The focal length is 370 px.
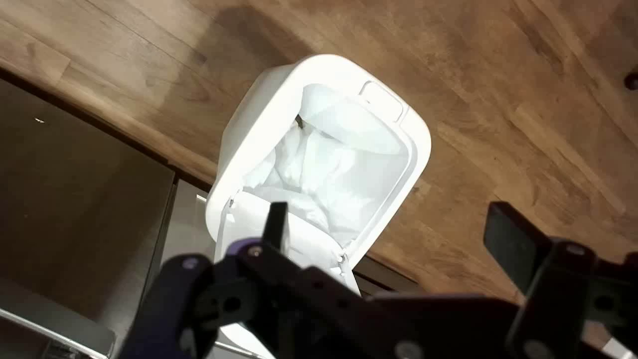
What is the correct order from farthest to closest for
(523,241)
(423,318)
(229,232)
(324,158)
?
1. (324,158)
2. (229,232)
3. (523,241)
4. (423,318)

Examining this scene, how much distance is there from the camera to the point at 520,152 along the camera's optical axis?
152.1 centimetres

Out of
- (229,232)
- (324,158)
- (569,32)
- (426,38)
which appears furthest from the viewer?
(569,32)

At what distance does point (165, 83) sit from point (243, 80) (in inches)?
8.78

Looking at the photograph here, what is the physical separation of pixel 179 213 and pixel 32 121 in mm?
360

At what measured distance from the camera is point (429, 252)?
5.118ft

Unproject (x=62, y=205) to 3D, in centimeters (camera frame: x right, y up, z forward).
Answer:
(-41.8, -4.0, 59.1)

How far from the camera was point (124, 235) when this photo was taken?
0.62m

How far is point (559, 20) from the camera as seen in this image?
4.485 feet

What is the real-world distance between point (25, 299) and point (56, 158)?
43.1 cm

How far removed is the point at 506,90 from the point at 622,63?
1.856ft

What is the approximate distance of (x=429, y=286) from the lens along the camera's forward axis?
1.62m

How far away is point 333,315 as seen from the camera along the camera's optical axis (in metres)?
0.08

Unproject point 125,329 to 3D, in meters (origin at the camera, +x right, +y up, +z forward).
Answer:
(-0.240, -0.184, 0.451)

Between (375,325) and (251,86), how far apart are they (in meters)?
1.08

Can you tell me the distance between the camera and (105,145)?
90.6cm

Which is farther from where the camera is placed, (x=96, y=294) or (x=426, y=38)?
(x=426, y=38)

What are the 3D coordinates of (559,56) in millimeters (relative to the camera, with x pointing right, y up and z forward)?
(926, 483, 1419)

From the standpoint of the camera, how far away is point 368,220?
2.389 feet

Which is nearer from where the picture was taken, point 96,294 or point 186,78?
point 96,294

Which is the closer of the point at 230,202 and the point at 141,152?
the point at 230,202

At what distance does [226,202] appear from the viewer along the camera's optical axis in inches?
23.73

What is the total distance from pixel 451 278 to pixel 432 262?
15.0cm
